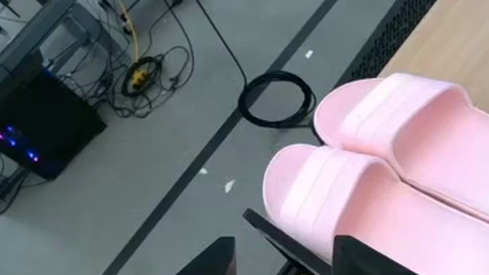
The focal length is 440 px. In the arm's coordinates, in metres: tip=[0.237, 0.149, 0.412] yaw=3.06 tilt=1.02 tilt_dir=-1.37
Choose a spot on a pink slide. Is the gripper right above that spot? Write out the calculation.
Pink slide: pixel (403, 117)
Spot straight below the gripper: below the image
Gap right in the image: about 0.045 m
Gap up in the image: about 0.202 m
Image right, in the arm's axes = (cos(yaw), sin(yaw)) = (cos(3.06), sin(3.06)) = (-0.997, 0.082)
Image up, in the arm's axes = (-sin(yaw), cos(yaw)) = (-0.082, -0.997)
Move = gap right * image right + gap up * image up = 0.045 * (-0.997, 0.082) + 0.202 * (-0.082, -0.997) = (-0.061, -0.198) m
New position = tip + move = (0.237, 0.149) + (-0.061, -0.198) = (0.176, -0.049) m
Distance to move = sqrt((-0.061)^2 + (-0.198)^2) = 0.207 m
Lined up (within 0.02 m)? 0.207 >= 0.02, so no
